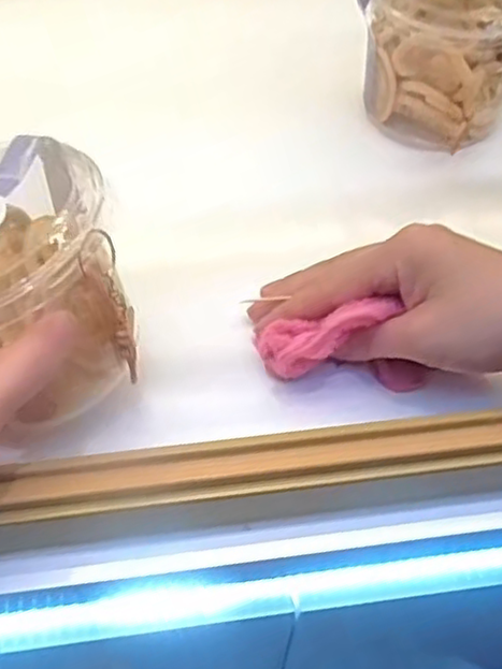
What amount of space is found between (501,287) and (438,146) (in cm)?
20.3

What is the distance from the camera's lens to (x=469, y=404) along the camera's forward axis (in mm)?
368

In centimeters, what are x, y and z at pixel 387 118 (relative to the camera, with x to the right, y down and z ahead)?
(9.0, -13.7, 51.7)

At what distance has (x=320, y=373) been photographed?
0.391 meters

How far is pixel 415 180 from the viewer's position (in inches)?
21.26

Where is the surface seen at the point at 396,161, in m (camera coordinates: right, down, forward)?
(0.103, -0.117, 0.550)

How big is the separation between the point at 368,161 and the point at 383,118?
1.78 inches

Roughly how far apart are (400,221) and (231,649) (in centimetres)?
55.2

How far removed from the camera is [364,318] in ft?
1.160

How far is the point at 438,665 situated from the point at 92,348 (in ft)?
2.358

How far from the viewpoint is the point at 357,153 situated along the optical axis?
1.839 ft

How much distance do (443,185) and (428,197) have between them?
12 millimetres

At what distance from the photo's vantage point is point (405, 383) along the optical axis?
38.4cm

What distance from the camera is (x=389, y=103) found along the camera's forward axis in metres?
0.506

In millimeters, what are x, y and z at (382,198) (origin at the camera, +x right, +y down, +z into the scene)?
(94, -92, 549)

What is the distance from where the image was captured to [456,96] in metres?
0.490

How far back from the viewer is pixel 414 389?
38.1 cm
